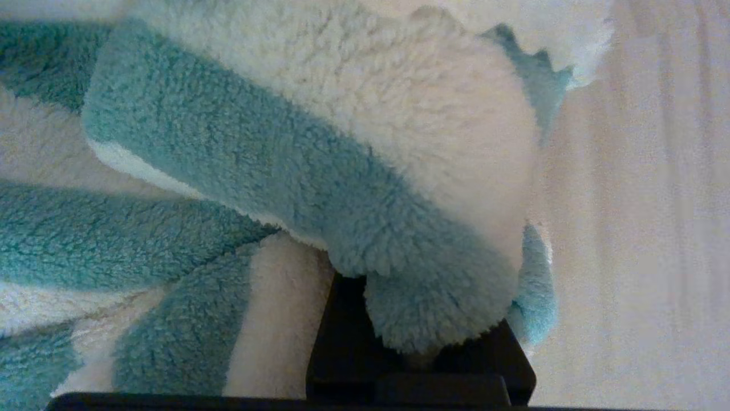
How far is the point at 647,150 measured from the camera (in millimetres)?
154

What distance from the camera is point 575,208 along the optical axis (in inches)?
5.92

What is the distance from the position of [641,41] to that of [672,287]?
0.107 metres

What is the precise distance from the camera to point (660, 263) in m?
0.160

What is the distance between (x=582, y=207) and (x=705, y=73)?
0.263ft

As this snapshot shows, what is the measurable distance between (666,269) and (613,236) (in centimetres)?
3.2

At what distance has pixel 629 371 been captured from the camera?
0.162 m

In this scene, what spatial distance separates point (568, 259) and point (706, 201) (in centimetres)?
7.2

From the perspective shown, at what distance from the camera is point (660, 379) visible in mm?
165

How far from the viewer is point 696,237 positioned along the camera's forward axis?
0.162 m

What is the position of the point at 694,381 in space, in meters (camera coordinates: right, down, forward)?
(0.152, 0.079, 0.169)

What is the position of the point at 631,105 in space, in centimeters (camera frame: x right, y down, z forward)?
(11.0, -4.4, 15.1)

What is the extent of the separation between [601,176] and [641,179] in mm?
20

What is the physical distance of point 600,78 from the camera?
0.147 m

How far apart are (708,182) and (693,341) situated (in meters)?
0.072

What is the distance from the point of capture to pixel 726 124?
0.160 meters

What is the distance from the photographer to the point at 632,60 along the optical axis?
0.150 meters

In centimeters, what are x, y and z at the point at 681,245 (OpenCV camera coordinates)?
(14.0, 1.5, 16.1)
